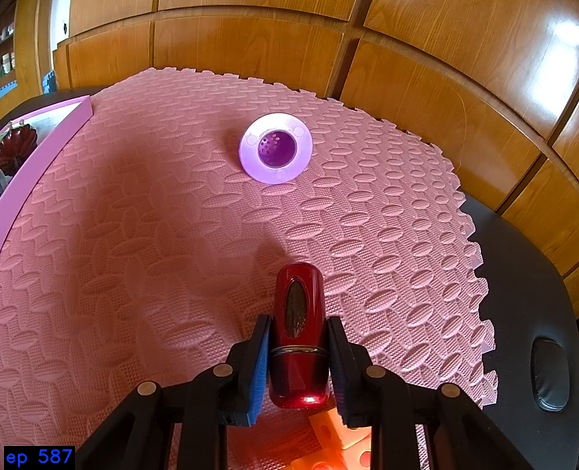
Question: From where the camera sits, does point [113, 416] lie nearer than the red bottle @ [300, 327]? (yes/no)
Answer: yes

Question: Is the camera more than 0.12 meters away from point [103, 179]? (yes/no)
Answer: yes

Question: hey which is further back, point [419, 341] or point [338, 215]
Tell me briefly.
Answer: Point [338, 215], by depth.

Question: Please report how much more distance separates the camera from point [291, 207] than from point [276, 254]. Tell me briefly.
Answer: Approximately 0.029 meters.

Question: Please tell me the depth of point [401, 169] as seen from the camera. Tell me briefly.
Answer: Somewhere near 0.265 meters.

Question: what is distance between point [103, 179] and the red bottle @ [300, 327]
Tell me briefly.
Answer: Roughly 0.196 meters in a straight line.

